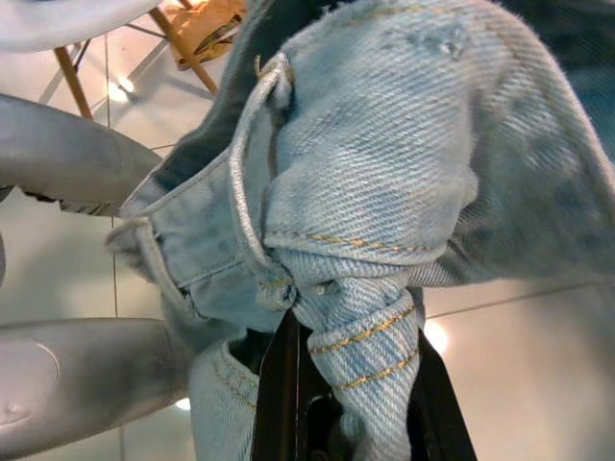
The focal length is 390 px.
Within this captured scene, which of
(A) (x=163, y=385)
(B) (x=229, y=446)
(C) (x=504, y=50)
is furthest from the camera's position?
(A) (x=163, y=385)

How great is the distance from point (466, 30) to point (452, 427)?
65mm

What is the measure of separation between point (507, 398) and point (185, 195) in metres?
0.880

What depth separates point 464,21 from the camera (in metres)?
0.061

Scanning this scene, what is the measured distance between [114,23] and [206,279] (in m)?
0.702

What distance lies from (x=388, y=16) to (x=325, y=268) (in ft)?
0.142

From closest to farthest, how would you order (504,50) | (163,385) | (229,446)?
(504,50) → (229,446) → (163,385)

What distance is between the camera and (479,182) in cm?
8.3

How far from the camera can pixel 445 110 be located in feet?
0.206

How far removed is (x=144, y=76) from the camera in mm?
1072

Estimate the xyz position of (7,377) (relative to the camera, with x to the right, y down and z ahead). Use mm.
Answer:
(-184, 93, 237)

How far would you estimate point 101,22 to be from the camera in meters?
0.661

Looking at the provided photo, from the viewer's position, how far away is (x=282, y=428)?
0.063 metres

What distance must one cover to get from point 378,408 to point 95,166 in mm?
356

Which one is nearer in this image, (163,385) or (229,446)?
(229,446)

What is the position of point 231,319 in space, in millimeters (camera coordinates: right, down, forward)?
(-29, 35, 145)

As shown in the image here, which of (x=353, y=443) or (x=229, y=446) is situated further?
(x=229, y=446)

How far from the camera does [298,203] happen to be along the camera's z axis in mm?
68

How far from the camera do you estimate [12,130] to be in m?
0.297

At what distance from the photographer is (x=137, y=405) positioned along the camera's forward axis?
0.305m

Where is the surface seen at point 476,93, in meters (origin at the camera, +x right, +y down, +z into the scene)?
(0.028, -0.022, 0.064)

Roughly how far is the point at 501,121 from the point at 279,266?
49 mm
